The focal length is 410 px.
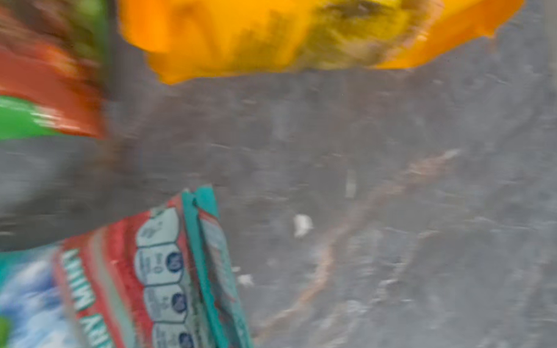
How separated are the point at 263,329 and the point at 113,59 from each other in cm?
13.1

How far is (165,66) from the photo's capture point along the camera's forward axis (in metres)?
0.17

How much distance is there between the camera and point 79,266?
98 mm

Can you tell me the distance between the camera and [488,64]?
0.25 m

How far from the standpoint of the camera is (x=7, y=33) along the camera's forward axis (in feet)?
0.47

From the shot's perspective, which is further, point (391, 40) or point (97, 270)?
point (391, 40)

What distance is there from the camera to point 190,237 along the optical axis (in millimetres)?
91

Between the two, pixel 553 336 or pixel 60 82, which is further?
pixel 553 336

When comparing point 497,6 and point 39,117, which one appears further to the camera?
point 497,6

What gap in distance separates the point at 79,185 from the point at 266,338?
10.5cm

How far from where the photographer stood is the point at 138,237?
94 mm

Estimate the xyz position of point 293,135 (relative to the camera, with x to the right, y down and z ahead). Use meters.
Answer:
(0.006, -0.016, 0.206)

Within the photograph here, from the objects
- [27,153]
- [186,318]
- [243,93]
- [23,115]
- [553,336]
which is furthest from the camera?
[553,336]

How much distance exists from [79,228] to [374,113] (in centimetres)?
15.2

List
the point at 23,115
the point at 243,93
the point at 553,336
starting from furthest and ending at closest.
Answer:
the point at 553,336
the point at 243,93
the point at 23,115

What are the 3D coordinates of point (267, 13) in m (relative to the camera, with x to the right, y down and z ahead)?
(-0.004, -0.051, 0.152)

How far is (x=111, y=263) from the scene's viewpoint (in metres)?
0.10

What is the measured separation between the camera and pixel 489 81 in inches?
9.87

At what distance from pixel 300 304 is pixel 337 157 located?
7.2 centimetres

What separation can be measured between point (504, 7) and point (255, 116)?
0.367 feet

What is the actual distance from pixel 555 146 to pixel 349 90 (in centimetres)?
14.0

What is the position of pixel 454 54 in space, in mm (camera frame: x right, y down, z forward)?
(98, -60, 246)

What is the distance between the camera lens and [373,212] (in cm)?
21.4
